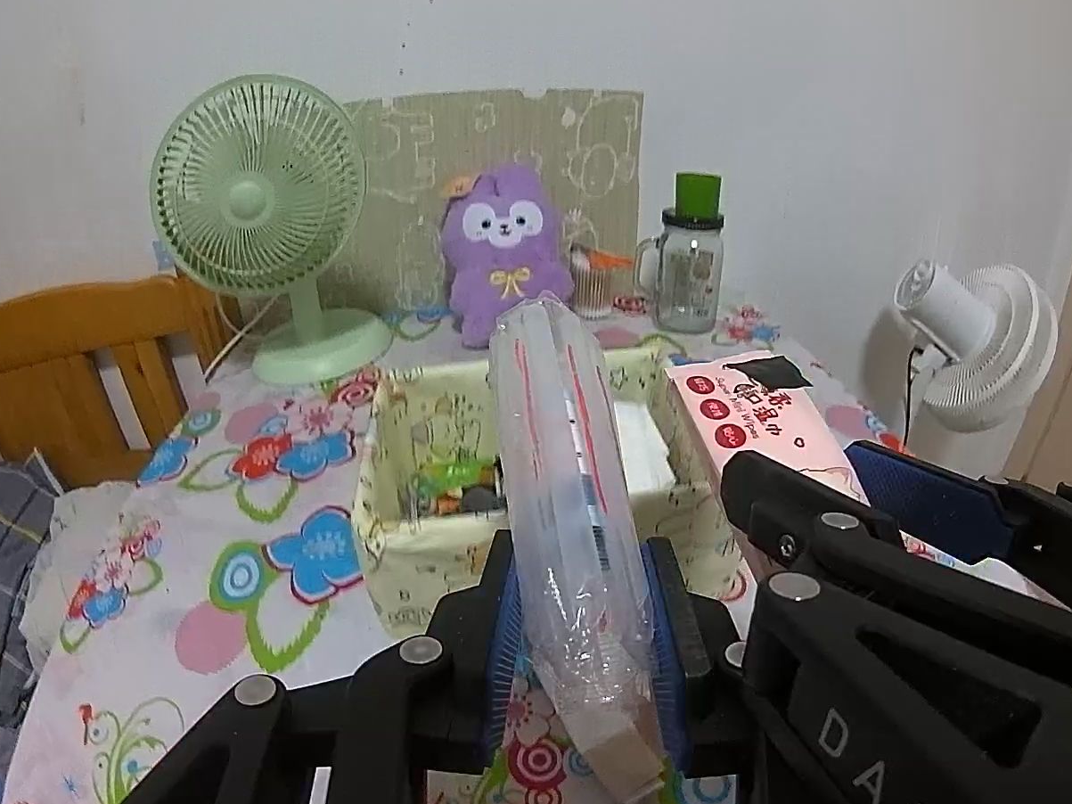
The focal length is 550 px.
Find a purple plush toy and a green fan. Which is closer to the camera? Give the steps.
Purple plush toy: pixel (499, 232), depth: about 58.6 cm
Green fan: pixel (257, 176), depth: about 38.3 cm
Compare the depths: 38.3 < 58.6
Answer: green fan
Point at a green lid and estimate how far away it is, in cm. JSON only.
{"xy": [697, 192], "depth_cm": 56.2}
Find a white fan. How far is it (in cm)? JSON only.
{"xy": [984, 328], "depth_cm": 65.9}
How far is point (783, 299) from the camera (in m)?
0.804
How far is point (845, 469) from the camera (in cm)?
13.8
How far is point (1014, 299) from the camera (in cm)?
62.7
